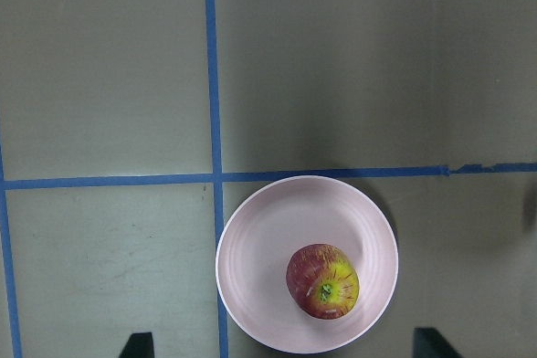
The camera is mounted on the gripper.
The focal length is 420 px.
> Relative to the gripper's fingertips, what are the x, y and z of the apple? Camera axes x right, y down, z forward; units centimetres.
(5.8, 2.9, 24.9)
